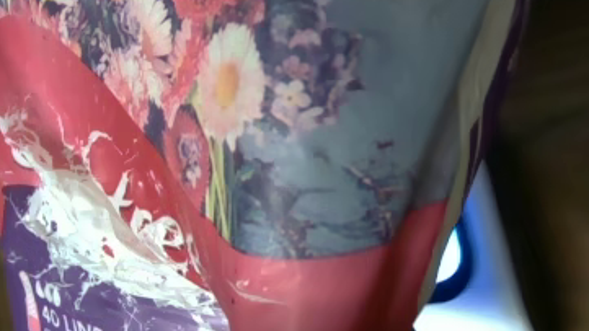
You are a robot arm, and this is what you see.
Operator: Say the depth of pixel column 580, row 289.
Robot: Depth: 20.2 centimetres.
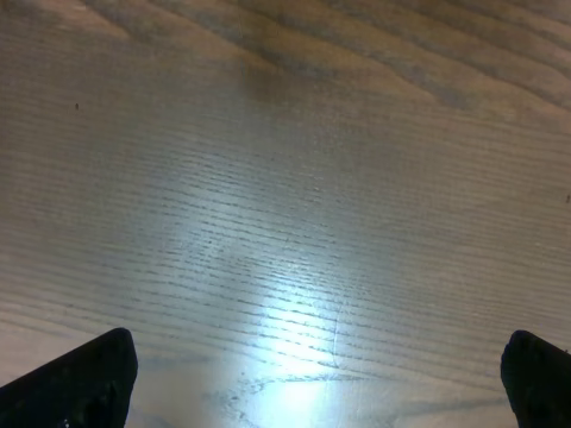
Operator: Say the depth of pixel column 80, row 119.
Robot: Depth: 21.4 centimetres.
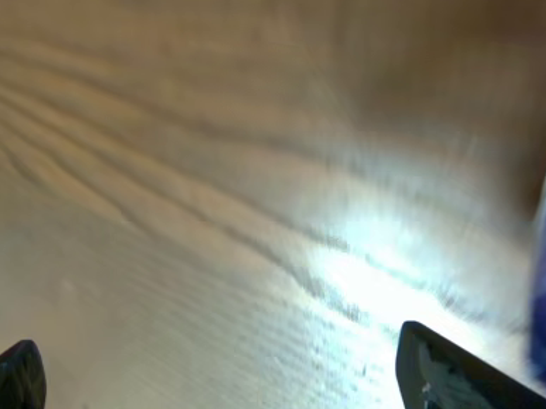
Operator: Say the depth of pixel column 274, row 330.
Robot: Depth: 16.6 centimetres.
